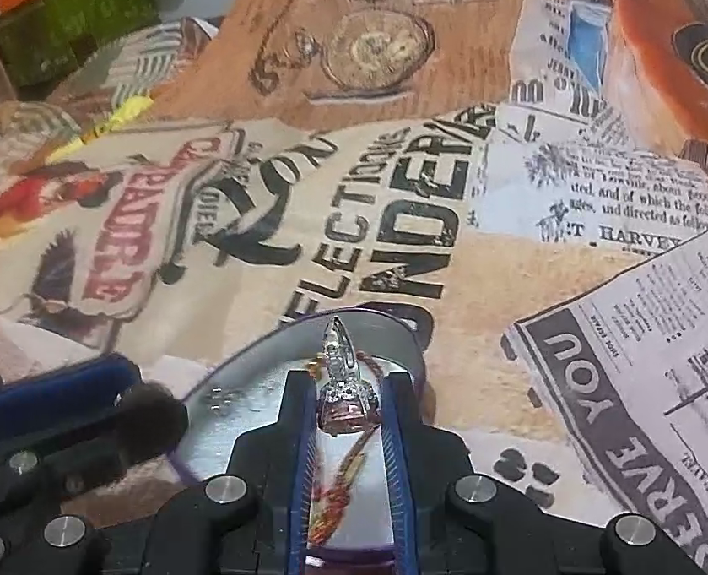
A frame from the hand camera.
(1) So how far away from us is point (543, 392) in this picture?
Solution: I'd estimate 20.1 centimetres.
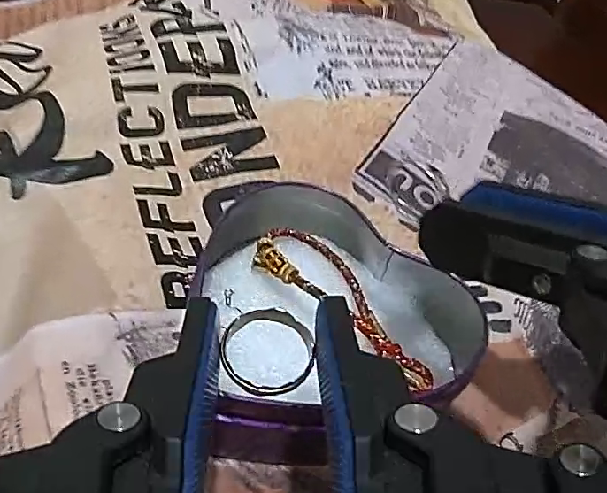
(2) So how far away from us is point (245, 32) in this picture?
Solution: I'd estimate 29.1 centimetres.
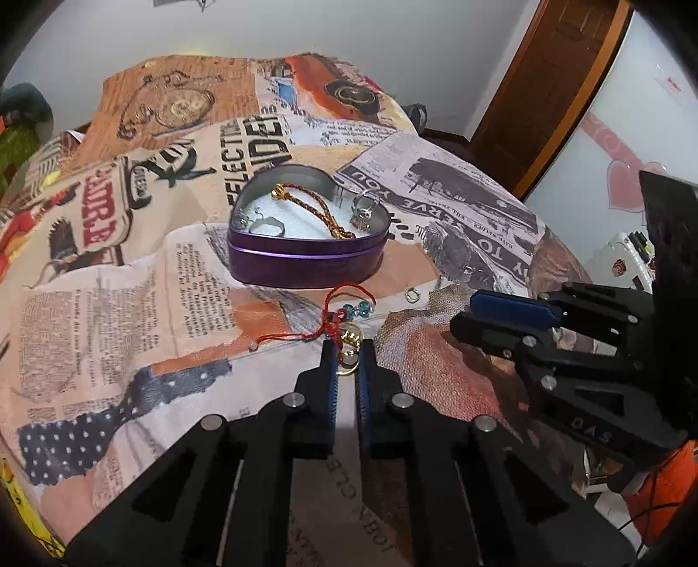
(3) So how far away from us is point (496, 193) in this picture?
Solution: I'd estimate 29.1 centimetres.
